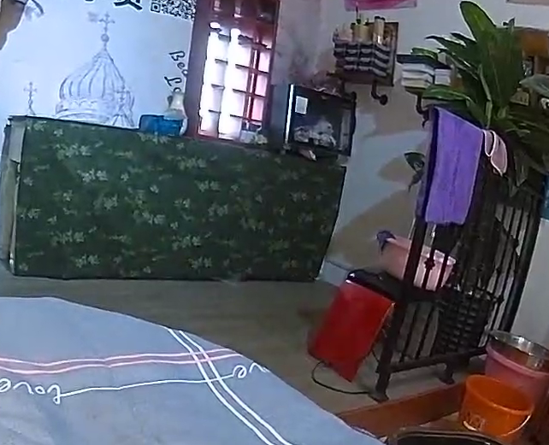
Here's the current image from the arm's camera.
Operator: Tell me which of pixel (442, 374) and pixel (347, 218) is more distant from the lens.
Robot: Pixel (347, 218)
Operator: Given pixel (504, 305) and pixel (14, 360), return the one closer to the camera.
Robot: Pixel (14, 360)
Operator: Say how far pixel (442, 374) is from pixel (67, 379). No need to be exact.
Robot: Approx. 1.9m
